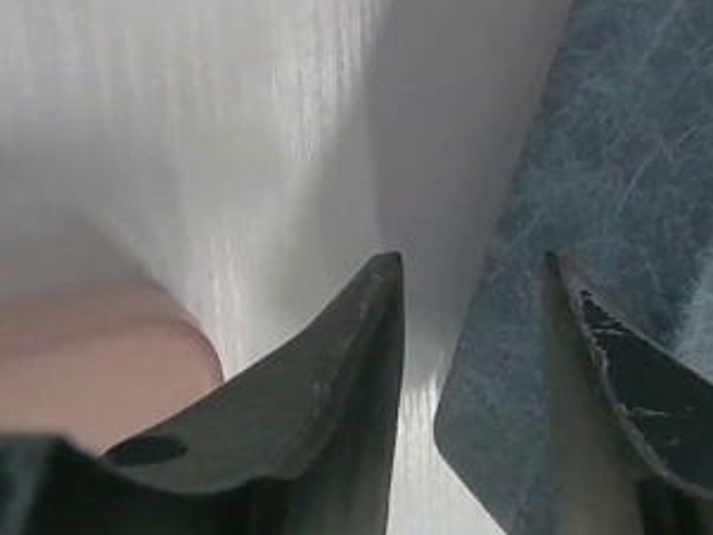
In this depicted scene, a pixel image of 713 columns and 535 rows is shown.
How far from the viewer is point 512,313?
18.5 cm

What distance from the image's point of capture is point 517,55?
0.211 meters

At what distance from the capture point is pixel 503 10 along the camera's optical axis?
8.16 inches

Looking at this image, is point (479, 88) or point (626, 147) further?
point (479, 88)

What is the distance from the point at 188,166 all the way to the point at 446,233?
0.201ft

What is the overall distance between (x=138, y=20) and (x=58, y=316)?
58 mm

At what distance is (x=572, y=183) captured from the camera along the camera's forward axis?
0.581 feet

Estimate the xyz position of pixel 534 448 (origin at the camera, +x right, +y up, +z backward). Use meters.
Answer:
(0.032, -0.033, -0.169)

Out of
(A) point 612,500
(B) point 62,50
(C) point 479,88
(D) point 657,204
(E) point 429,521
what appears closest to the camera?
(A) point 612,500

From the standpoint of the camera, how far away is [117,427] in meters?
0.172

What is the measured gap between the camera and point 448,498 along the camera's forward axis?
0.236 m

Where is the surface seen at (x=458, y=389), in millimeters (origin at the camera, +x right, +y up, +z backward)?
(22, -25, -198)

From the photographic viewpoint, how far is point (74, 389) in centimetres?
16.8

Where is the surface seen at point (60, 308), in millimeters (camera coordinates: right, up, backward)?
(-52, -7, -175)

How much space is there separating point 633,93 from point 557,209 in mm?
28

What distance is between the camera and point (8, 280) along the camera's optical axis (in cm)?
18.8

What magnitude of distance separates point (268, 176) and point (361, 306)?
8.5cm

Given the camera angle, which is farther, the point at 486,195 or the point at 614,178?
the point at 486,195

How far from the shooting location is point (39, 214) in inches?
7.35

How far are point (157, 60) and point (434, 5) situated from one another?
0.200ft

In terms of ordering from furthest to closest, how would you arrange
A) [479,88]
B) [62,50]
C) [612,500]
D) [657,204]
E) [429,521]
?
[429,521] > [479,88] > [62,50] > [657,204] > [612,500]

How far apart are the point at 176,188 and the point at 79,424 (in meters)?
0.051

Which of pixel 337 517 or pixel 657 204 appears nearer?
pixel 337 517
